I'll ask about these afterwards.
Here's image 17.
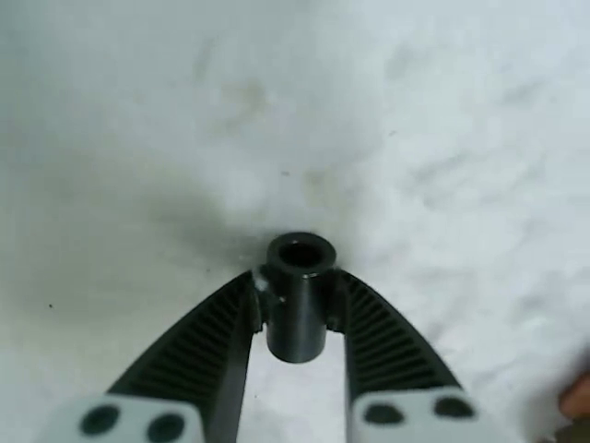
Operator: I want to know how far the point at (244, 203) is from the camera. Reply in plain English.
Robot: I'd estimate 4.5 inches.
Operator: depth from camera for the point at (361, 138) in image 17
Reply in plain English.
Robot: 4.0 inches from the camera.
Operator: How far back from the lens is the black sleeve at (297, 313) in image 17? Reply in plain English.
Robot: Close to 4.5 inches.
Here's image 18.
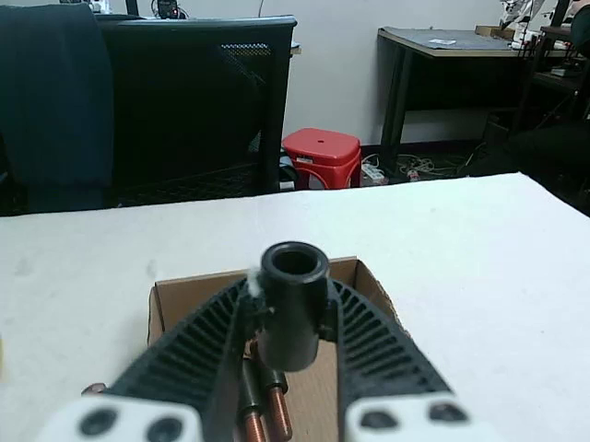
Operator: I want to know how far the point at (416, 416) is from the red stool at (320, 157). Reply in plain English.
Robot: I'd say 49.8 inches.
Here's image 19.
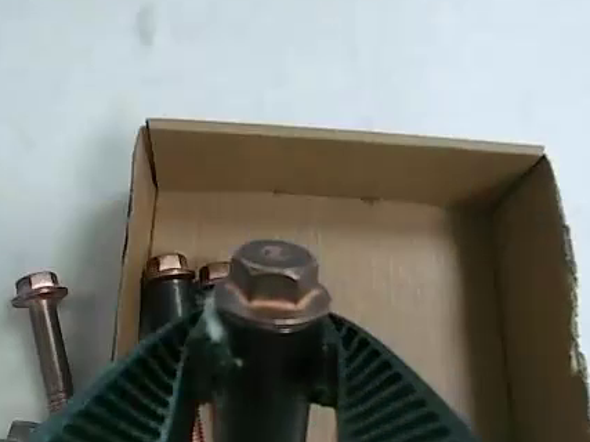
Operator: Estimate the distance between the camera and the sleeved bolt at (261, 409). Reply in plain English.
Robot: It's about 4.3 inches away.
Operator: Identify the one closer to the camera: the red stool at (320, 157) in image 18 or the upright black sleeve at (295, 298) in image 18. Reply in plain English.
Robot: The upright black sleeve.
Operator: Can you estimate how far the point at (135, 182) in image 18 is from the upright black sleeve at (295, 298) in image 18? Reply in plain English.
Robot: Straight line: 23.5 inches.
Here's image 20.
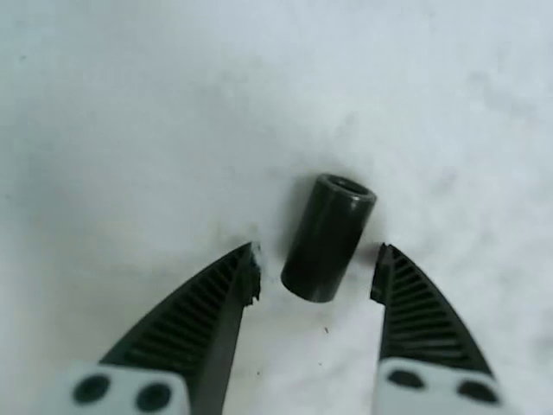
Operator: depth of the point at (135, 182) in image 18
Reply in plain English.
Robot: 25.4 inches from the camera.
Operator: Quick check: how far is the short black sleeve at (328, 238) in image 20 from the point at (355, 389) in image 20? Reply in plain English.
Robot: Best guess: 2.4 inches.
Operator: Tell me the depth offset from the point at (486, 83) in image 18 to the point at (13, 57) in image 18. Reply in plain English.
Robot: Something like -58.1 inches.
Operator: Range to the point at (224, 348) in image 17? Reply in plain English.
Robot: Maybe 3.8 inches.
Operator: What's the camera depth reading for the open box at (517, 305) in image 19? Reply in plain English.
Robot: That's 9.8 inches.
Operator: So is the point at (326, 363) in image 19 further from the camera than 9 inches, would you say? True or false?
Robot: false
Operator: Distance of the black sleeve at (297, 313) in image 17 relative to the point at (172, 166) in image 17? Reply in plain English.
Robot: About 2.0 inches apart.
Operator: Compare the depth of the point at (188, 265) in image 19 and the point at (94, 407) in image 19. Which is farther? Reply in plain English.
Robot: The point at (188, 265) in image 19 sits farther back.
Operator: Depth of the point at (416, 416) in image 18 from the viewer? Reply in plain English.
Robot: 2.8 inches or so.
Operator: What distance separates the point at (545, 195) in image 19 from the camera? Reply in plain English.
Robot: That's 9.3 inches.
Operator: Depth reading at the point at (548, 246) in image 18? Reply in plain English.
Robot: That's 17.0 inches.
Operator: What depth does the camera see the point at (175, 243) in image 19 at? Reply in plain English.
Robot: I'd estimate 10.2 inches.
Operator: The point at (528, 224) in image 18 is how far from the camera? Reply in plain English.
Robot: 18.4 inches, roughly.
